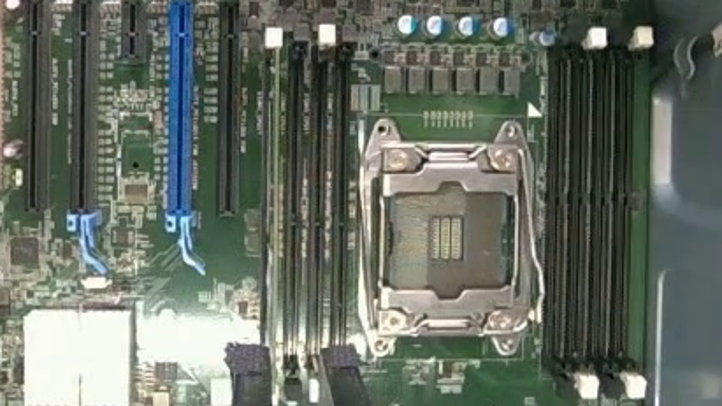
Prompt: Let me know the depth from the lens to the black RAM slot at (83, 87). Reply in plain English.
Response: 29.5 cm from the camera.

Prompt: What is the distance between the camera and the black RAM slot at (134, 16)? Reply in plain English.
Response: 29.4 cm.

